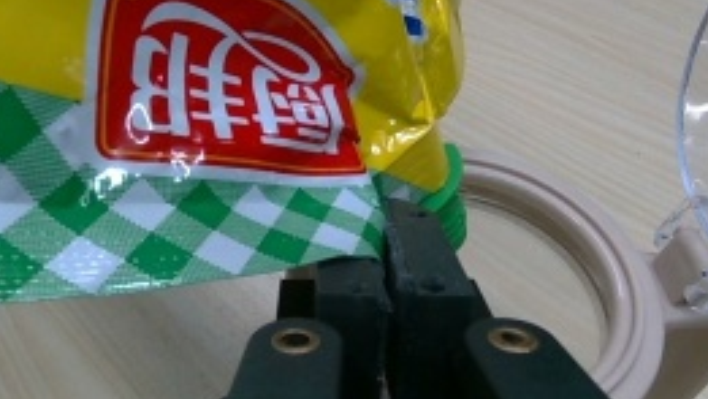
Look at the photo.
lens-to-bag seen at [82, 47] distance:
74 mm
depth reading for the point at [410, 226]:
94 mm
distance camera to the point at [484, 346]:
71 mm
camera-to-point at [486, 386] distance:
65 mm
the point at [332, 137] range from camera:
92 mm
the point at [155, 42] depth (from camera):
78 mm
